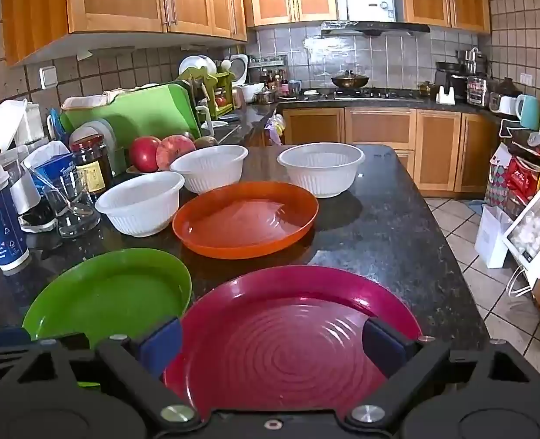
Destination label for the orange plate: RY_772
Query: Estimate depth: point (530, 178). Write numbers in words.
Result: One hundred fifty-five centimetres
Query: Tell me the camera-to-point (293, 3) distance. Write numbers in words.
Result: Two hundred forty-two centimetres
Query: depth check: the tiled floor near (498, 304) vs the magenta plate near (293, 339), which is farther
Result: The tiled floor
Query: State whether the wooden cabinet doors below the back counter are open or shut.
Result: Shut
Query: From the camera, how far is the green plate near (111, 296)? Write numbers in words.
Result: Thirty centimetres
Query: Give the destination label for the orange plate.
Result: RY_772
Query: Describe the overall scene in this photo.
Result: A kitchen with wooden cabinets and a dark, shiny countertop is seen from a gripper whose dark jaws with blue pads show at the bottom. Colourful plates and white ribbed bowls are set out on the counter, with jars, fruit and other kitchen items to the left. A stove with a pan on it stands against the tiled back wall.
